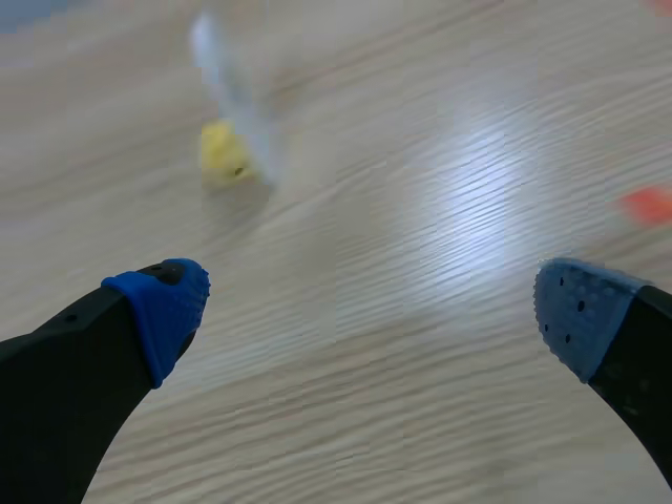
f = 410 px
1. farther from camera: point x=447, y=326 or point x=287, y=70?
Point x=287, y=70.
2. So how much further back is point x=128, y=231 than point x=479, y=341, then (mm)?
Approximately 72 millimetres.
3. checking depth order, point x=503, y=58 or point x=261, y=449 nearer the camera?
Point x=261, y=449.
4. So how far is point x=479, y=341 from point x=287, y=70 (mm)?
Approximately 228 millimetres.
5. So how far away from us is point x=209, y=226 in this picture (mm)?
Approximately 251 millimetres.
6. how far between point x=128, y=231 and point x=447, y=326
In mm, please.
Approximately 204 millimetres.
